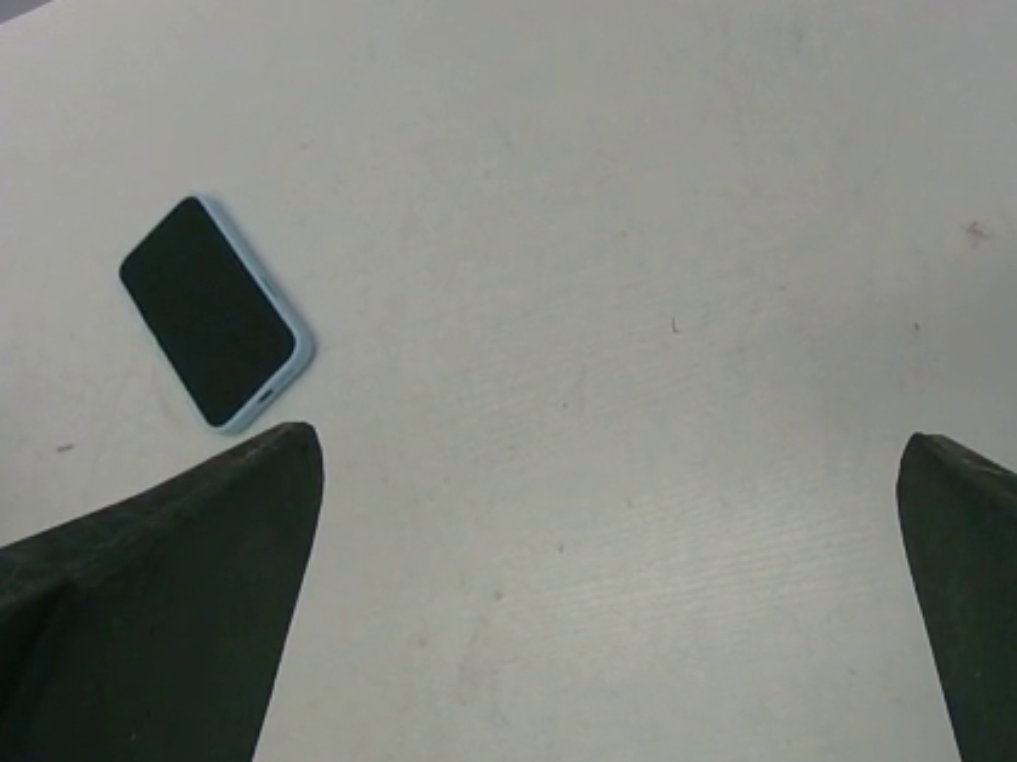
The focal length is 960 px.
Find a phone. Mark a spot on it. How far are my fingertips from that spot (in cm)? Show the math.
Where the fingertips would meet: at (609, 449), depth ~ 14.9 cm
Phone: at (231, 338), depth ~ 53.2 cm
Ahead = object depth - fingertip depth = 53.2 - 14.9 = 38.3 cm
Right of the fingertips ~ -21.8 cm
Down from the fingertips ~ -1.4 cm
Distance = sqrt(ahead**2 + right**2 + down**2) = sqrt(38.3**2 + (-21.8)**2 + (-1.4)**2) = 44.1 cm
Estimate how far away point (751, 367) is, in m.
0.441
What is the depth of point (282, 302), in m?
0.536
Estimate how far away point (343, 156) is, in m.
0.559
